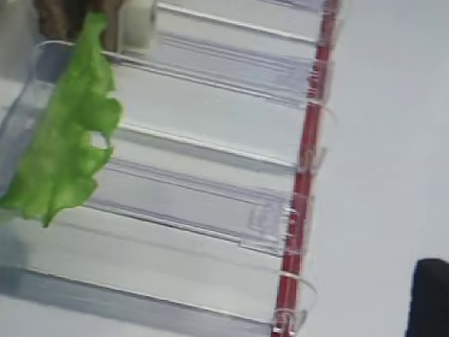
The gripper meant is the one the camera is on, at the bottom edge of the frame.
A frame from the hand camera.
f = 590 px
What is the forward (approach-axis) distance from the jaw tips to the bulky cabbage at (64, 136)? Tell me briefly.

152mm more.

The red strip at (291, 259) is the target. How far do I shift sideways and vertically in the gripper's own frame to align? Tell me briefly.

Move the gripper 48mm to the right and 91mm down.

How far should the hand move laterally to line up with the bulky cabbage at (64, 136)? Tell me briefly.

Something like 62mm to the left.

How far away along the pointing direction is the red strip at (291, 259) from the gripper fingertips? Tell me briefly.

Something like 180mm.

